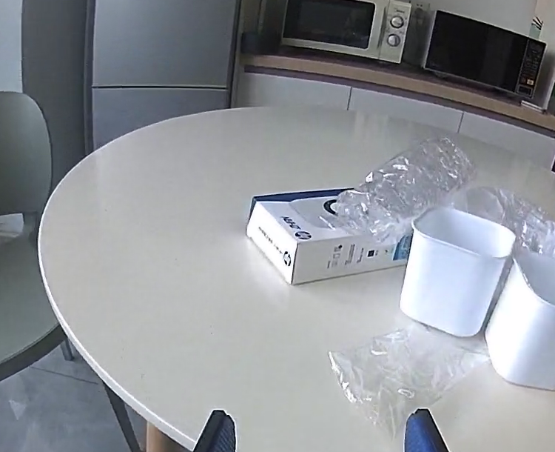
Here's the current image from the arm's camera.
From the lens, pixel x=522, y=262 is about 23 centimeters away.
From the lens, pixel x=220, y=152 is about 53 centimeters away.
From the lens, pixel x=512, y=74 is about 147 centimeters away.
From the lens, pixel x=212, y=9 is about 134 centimeters away.
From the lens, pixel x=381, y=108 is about 150 centimeters away.
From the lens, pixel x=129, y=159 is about 49 centimeters away.
